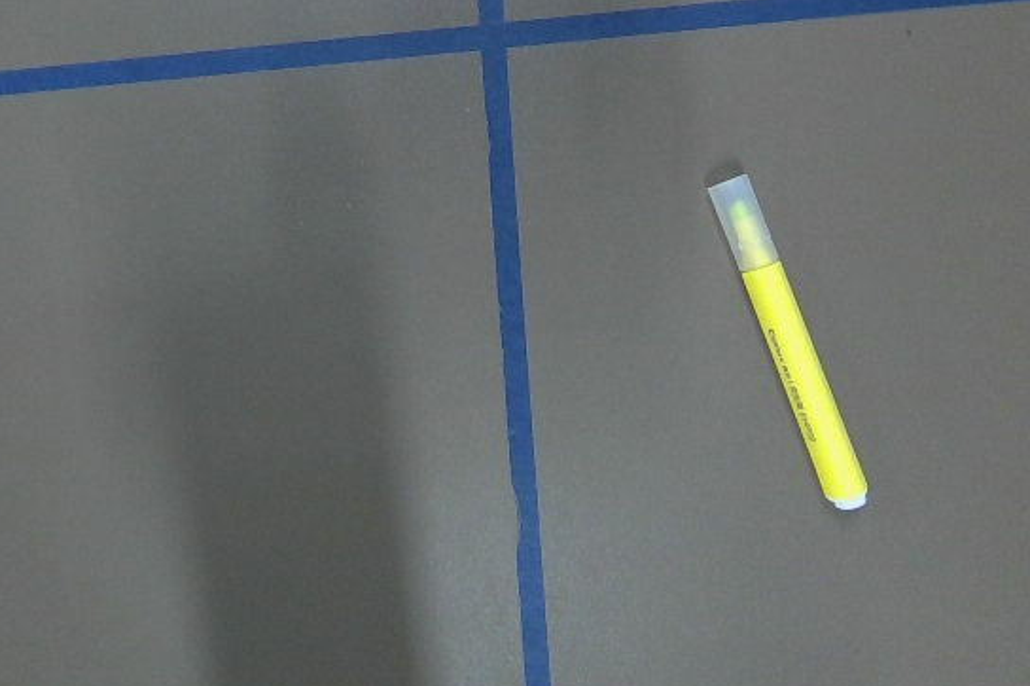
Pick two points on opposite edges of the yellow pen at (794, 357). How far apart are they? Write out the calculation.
True span: about 13.4 cm
Edge pixels: (726, 180), (852, 507)
Apparent span = sqrt((852 - 726)^2 + (507 - 180)^2) = 350 px
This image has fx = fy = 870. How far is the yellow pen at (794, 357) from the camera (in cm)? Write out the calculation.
Depth = focal length * true span / apparent span = 870 * 13.4 / 350 = 33.3 cm
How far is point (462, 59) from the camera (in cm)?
35.2
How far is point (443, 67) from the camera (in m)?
0.35
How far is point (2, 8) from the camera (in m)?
0.37
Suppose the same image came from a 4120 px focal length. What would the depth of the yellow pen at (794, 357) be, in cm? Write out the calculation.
Depth = focal length * true span / apparent span = 4120 * 13.4 / 350 = 157.7 cm
